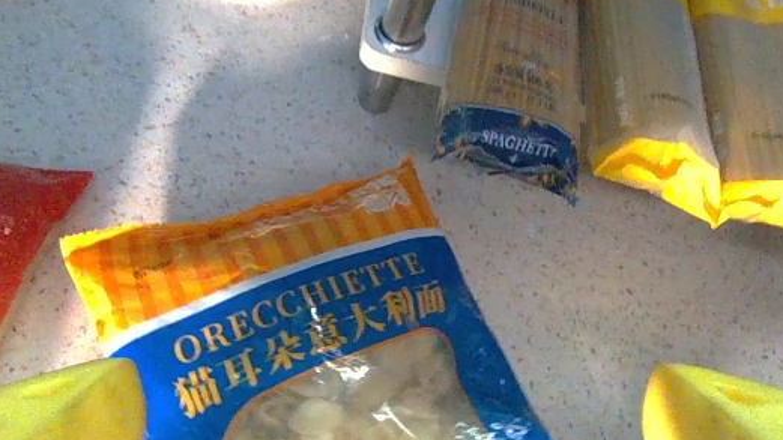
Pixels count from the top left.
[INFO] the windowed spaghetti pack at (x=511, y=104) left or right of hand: Right.
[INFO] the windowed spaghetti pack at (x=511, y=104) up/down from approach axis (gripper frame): Down: 0.026 m.
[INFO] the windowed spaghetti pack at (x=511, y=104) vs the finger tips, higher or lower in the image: Higher.
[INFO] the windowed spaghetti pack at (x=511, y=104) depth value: 0.292 m.
